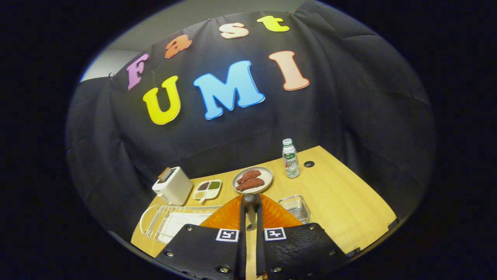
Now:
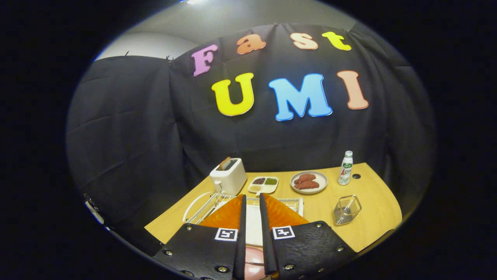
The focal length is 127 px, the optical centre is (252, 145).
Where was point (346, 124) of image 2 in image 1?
[286, 108]
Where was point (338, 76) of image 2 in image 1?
[270, 58]
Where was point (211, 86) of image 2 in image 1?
[143, 97]
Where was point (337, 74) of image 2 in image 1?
[269, 56]
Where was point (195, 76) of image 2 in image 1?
[129, 90]
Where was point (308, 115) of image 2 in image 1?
[239, 107]
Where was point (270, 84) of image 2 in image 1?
[195, 82]
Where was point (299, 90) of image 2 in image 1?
[224, 82]
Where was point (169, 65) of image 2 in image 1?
[110, 82]
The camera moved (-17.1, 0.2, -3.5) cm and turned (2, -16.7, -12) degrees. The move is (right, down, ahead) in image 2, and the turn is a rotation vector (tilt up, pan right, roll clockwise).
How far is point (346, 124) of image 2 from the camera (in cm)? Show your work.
Match in image 1: (286, 108)
Lens distortion: too large to triangulate
Depth ≈ 62.1 cm
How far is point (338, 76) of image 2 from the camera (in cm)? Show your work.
Match in image 1: (270, 58)
Lens distortion: too large to triangulate
Depth ≈ 54.3 cm
